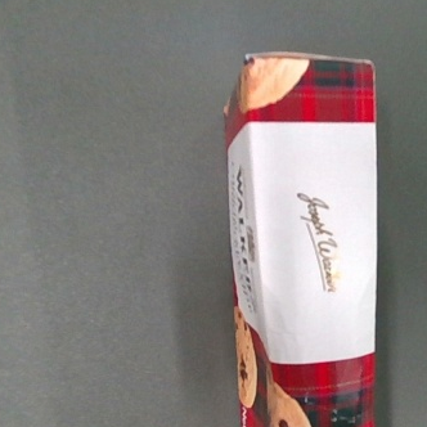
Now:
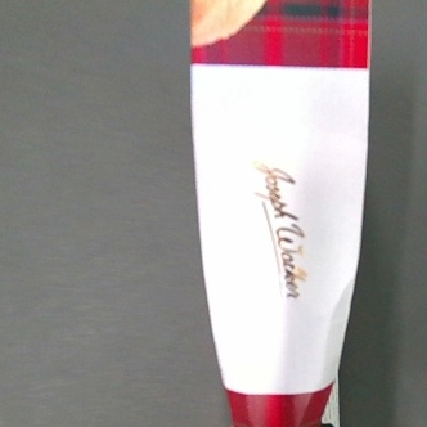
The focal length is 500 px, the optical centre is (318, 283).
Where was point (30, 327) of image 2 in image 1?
out of view
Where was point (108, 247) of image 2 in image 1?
[48, 240]
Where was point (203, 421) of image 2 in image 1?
[155, 386]
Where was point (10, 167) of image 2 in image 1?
out of view
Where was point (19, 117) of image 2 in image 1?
out of view
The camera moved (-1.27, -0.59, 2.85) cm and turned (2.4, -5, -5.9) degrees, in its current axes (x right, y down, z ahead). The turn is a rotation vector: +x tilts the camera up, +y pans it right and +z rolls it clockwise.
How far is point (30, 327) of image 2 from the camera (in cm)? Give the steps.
Match in image 1: out of view, so can't triangulate
Estimated depth: about 18.8 cm
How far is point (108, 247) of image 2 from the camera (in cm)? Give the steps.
Match in image 1: (48, 240)
Lens distortion: small
Corrected for the turn = (48, 240) rotated by (-2.4, 5, 5.9) degrees = (107, 238)
Disparity in y = 238 - 247 = -9 px, too small to triangulate
Estimated depth: about 18.8 cm
